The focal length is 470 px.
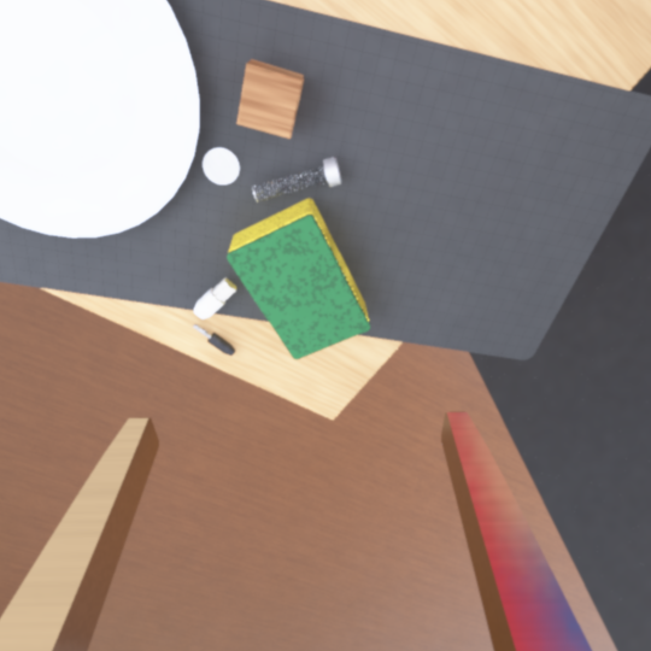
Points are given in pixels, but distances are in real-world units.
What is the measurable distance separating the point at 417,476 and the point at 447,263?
1.718 meters

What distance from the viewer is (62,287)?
378 millimetres

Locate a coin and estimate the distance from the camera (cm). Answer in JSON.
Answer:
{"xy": [221, 165], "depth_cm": 32.8}

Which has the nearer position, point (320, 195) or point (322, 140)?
point (322, 140)

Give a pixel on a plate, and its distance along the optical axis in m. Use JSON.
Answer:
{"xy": [86, 107], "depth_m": 0.303}

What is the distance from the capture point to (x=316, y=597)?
243.6 cm

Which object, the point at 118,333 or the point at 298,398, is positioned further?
the point at 118,333

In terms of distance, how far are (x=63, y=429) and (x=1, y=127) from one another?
65.45 inches

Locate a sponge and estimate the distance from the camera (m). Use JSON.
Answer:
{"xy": [299, 280], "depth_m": 0.339}

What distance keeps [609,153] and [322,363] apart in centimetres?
27.9

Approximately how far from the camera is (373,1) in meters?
0.282

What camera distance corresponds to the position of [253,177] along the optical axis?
1.102ft

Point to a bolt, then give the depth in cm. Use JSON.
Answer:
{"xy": [299, 181], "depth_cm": 32.5}

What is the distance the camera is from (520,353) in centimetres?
43.5

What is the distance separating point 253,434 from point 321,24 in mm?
1610

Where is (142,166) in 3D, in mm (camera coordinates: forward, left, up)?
(318, 125, 108)

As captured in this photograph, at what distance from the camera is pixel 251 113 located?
0.924ft

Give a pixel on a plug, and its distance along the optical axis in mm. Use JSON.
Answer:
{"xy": [213, 299], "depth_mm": 373}

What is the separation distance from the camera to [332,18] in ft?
0.935

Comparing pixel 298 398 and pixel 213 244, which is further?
pixel 298 398

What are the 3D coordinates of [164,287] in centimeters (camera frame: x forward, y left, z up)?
(38.2, 13.1, 3.1)

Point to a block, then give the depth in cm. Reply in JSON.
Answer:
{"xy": [269, 98], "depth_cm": 27.7}

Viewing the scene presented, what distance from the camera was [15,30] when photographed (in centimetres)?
27.8
